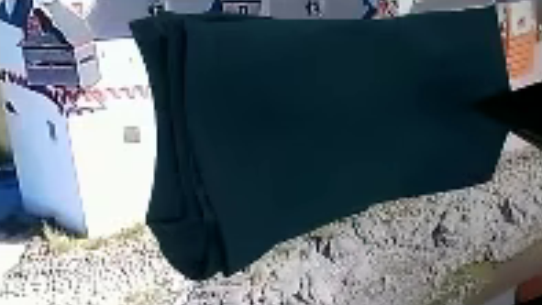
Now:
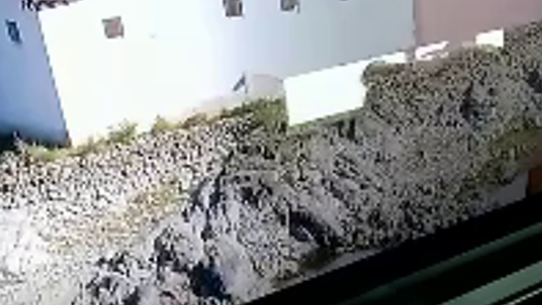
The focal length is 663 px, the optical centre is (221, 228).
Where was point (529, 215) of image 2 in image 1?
out of view
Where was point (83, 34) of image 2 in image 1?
[108, 141]
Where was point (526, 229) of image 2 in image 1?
out of view
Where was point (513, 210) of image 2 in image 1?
out of view
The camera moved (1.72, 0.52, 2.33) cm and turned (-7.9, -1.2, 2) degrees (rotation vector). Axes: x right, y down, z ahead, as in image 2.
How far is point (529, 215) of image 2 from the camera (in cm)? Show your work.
Same point in image 1: out of view, so can't triangulate
Depth ≈ 68.9 cm
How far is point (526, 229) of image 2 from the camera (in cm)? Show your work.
Same point in image 1: out of view, so can't triangulate
Depth ≈ 68.9 cm
